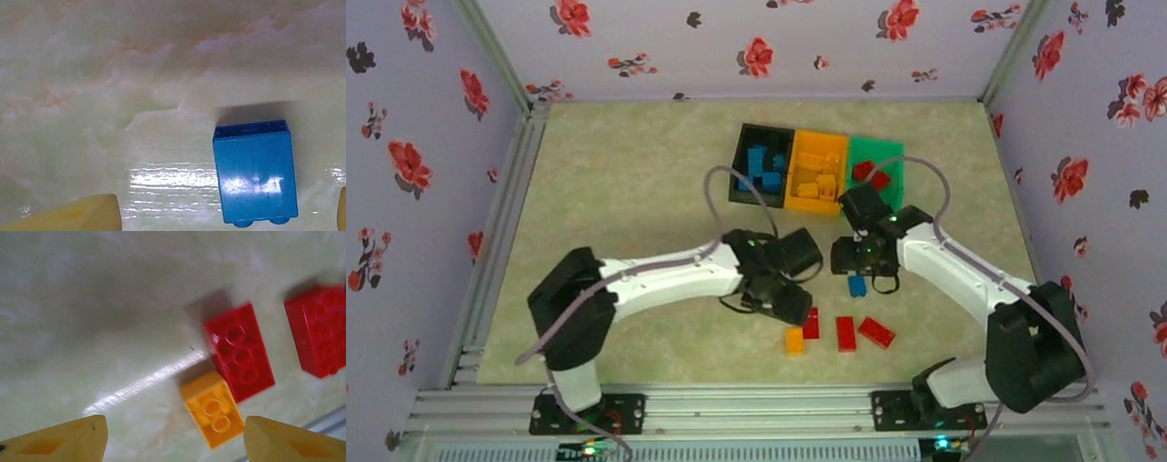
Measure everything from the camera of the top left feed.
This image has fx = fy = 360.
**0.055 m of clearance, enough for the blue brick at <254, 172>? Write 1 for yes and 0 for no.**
1

